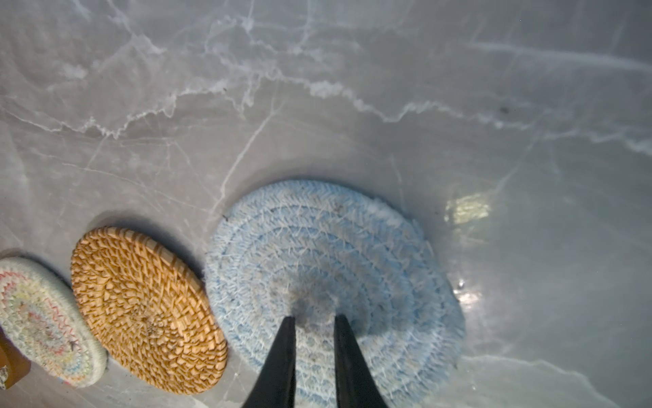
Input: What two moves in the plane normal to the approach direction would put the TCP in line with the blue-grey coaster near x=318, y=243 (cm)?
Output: Right by 0.1 cm; up by 3.0 cm
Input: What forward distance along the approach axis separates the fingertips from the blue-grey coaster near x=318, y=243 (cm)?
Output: ~1.4 cm
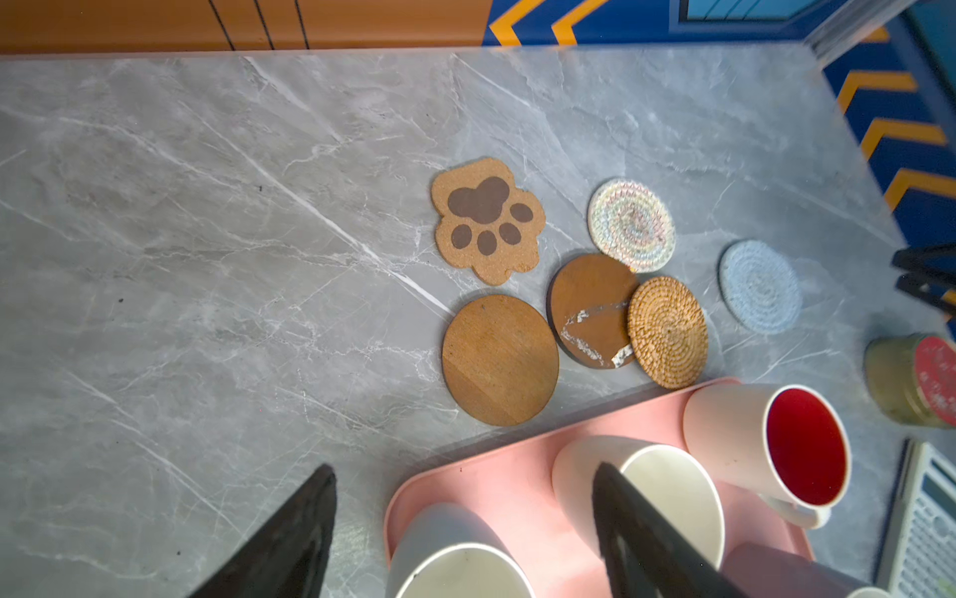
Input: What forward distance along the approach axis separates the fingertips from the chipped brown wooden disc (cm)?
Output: ~22.9 cm
